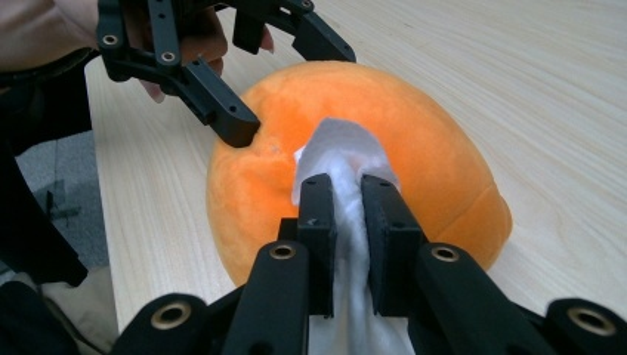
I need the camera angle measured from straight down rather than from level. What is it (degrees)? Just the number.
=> 40
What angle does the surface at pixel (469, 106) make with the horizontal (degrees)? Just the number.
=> 0
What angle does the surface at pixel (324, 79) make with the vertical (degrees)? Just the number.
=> 83
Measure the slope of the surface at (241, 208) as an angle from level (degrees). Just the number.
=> 36
